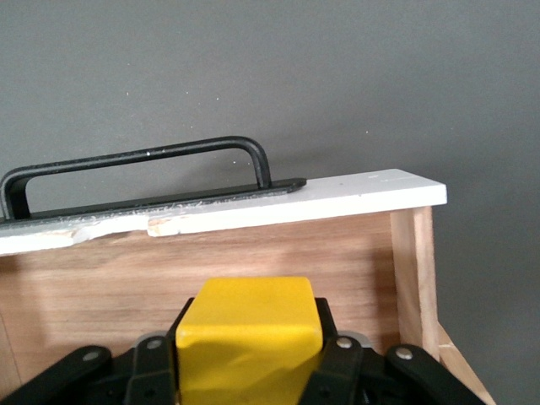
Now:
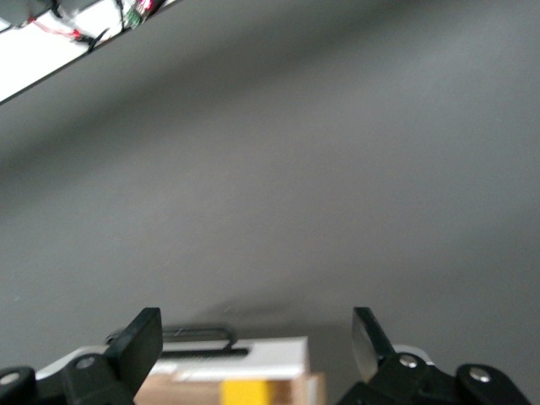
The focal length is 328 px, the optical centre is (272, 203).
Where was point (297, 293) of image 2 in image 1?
[359, 118]
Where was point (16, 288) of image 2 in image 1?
out of view
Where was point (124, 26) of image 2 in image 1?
out of view
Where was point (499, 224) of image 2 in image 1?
out of view
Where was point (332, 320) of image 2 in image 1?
[416, 158]
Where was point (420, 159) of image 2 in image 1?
out of view
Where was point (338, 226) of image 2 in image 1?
out of view
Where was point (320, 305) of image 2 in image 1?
[396, 135]
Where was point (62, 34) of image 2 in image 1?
out of view
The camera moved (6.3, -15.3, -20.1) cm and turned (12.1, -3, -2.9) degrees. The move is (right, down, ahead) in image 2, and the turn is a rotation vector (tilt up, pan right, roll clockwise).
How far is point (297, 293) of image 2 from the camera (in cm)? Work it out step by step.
Match in image 1: (359, 118)
Lens distortion: small
Corrected for the turn = (359, 118) rotated by (-12.1, 3, 2.9) degrees = (377, 193)
Disparity in y = 193 - 293 = -100 px
Pixels from centre = 193 - 203 = -10 px
Depth = (focal length × move down - pixels from centre × move ahead) / disparity = (328 × (-15.3) - (-10) × (-20.1)) / (-100) = (-5018.4 - 201) / (-100) = -5219.4 / (-100) = 52.2 cm
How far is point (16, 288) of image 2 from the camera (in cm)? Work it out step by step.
Match in image 1: out of view, so can't triangulate
Depth ≈ 58.0 cm
